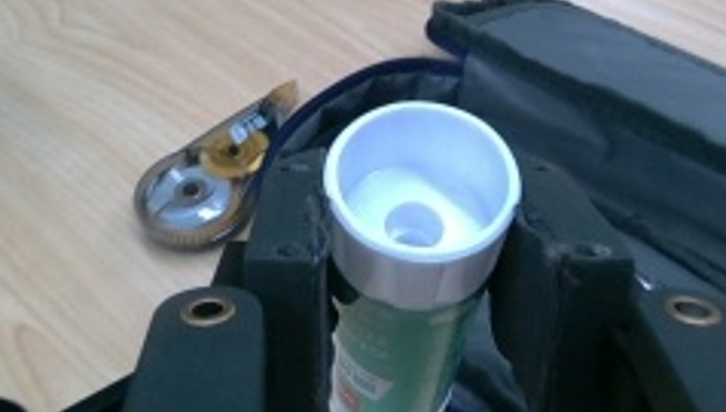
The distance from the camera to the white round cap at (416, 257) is 84 mm.
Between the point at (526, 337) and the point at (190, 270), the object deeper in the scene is the point at (190, 270).
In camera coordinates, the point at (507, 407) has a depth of 214 mm.
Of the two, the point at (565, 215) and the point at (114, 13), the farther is the point at (114, 13).
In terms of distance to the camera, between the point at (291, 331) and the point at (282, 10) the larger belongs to the point at (282, 10).
